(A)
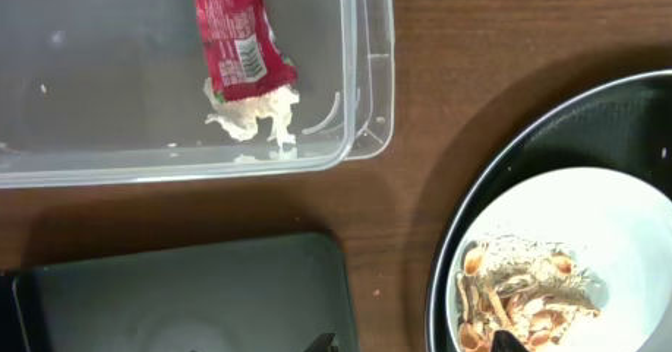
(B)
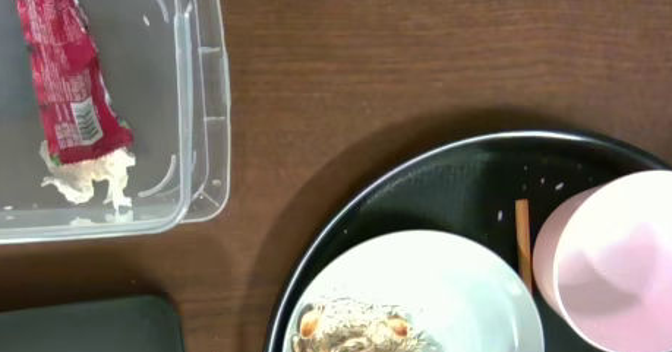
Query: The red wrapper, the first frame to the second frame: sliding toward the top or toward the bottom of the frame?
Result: toward the bottom
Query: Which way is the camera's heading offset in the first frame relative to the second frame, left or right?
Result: left
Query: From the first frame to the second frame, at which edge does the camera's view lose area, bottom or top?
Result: bottom
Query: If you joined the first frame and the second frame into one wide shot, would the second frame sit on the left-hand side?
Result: no
